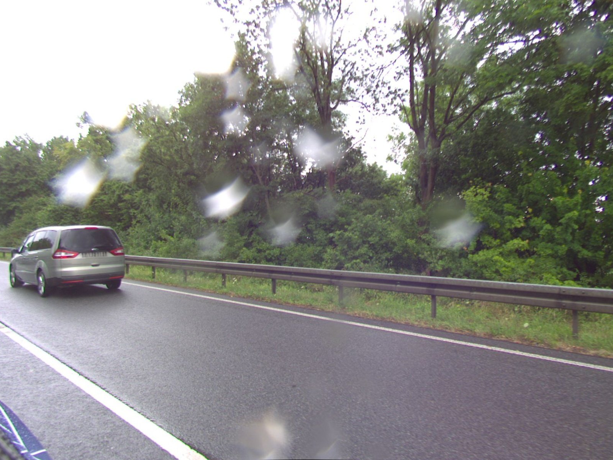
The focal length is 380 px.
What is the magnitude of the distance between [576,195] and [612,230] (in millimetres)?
981

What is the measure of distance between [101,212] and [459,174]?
22542mm

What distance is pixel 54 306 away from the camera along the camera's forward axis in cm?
807

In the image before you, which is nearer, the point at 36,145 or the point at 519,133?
the point at 519,133

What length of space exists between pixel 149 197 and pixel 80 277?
1462 centimetres

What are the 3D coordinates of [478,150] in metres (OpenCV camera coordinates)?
(4.76, -2.13, 10.54)

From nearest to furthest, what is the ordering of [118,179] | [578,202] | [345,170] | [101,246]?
[578,202] < [101,246] < [345,170] < [118,179]

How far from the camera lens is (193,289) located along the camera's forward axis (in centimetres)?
1041

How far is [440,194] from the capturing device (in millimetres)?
13464

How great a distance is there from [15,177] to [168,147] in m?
27.4

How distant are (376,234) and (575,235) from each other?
4.76 m

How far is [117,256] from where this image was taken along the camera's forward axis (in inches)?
348

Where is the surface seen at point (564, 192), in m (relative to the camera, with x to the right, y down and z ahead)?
(5.44, -0.76, 8.00)

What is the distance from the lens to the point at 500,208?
33.1ft

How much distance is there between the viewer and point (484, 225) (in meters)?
9.32

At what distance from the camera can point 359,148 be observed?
1730 centimetres

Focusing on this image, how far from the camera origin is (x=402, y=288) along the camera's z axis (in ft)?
22.1

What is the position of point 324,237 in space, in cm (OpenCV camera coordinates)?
(56, 21, 1197)

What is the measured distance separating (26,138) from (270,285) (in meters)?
54.1

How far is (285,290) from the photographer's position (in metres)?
10.2

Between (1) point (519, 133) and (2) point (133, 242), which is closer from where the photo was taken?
(2) point (133, 242)

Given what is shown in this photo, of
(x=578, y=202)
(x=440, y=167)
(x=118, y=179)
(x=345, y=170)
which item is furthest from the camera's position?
(x=118, y=179)

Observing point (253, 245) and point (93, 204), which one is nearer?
point (253, 245)
